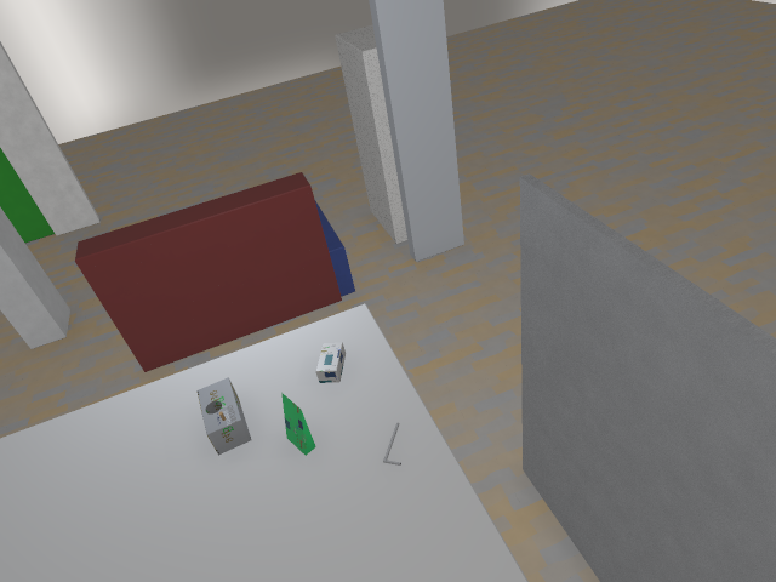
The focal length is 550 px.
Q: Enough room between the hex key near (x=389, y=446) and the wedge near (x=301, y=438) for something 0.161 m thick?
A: nope
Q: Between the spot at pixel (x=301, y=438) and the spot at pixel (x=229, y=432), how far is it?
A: 0.105 m
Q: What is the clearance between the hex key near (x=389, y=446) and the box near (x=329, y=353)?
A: 0.126 m
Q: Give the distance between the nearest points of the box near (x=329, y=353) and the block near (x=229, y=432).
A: 0.122 m
